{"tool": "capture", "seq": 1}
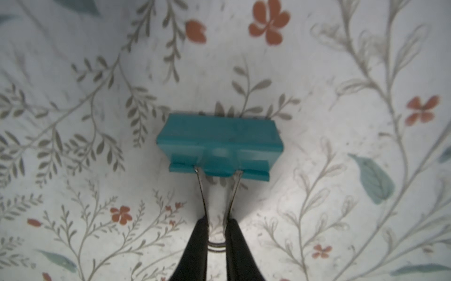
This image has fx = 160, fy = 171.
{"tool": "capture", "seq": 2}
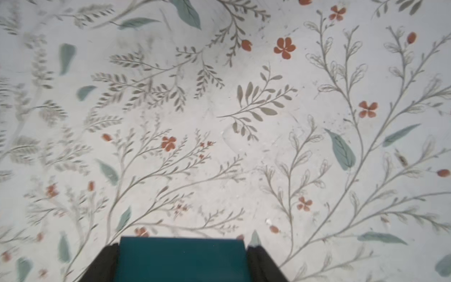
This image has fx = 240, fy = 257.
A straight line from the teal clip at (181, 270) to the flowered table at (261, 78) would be 16.2 cm long.
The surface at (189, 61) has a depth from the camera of 21.3 cm.
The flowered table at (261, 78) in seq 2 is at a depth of 21.2 cm.
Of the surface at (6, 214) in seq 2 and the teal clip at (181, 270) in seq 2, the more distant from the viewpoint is the surface at (6, 214) in seq 2.
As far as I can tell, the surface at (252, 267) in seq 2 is 8.3 cm from the camera.
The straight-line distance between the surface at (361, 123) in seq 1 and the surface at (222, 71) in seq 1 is 7.0 cm.
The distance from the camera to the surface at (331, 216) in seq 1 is 9.1 cm.
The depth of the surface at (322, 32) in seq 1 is 6.6 cm.
